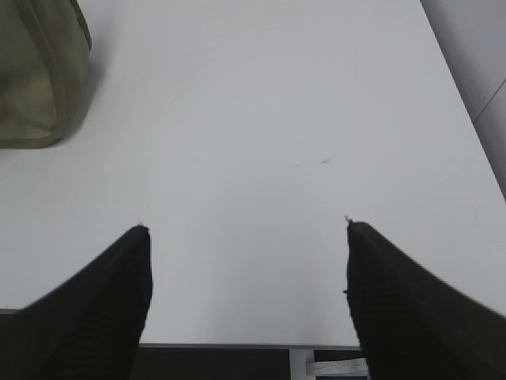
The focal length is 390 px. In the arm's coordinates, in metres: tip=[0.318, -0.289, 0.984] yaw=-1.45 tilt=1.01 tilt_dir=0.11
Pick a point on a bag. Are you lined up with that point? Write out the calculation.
Bag: at (35, 71)
Spot straight below the gripper: (240, 365)
Offset right in the picture ≈ -0.204 m
Offset up in the picture ≈ 0.256 m
Picture right, in the arm's axes = (cos(yaw), sin(yaw)) = (cos(-1.45), sin(-1.45)) = (0.121, -0.993)
Picture up, in the arm's axes = (-sin(yaw), cos(yaw)) = (0.993, 0.121)
Move = offset right × picture right + offset up × picture up = -0.204 × (0.121, -0.993) + 0.256 × (0.993, 0.121) = (0.230, 0.234) m
New position = tip + move = (0.318, -0.289) + (0.230, 0.234) = (0.548, -0.055) m
Distance to move = √(0.230² + 0.234²) = 0.328 m
Lined up (within 0.02 m)? 0.328 ≥ 0.02, so no
